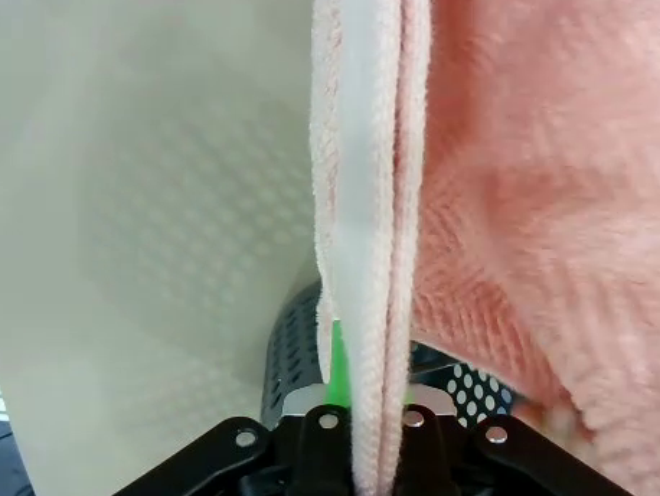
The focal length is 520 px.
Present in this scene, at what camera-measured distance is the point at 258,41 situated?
0.440 m

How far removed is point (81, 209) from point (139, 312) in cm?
11.7

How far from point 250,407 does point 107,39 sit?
15.87 inches

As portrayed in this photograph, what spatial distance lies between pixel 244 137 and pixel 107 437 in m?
0.373

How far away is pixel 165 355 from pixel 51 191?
0.202 metres

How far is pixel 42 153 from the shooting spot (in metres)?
0.434

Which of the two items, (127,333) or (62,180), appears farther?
(127,333)

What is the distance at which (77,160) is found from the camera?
1.452ft

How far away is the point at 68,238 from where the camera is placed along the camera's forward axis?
46.3cm

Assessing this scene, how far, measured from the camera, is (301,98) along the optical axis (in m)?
0.462

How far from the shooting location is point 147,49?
0.424 m

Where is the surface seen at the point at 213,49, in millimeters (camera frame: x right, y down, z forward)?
(-105, -175, 435)

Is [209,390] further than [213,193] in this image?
Yes

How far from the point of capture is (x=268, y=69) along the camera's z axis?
17.69 inches

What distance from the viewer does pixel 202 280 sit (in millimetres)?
500

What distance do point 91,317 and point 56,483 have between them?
0.834 ft

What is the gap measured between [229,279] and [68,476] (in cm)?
34.3

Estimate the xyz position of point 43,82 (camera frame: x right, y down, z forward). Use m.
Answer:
(-0.265, -0.148, 0.414)

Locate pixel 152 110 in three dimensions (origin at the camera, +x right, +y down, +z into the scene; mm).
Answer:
(-161, -122, 442)

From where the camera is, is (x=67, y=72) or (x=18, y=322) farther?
(x=18, y=322)

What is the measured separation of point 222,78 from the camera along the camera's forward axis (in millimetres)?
444
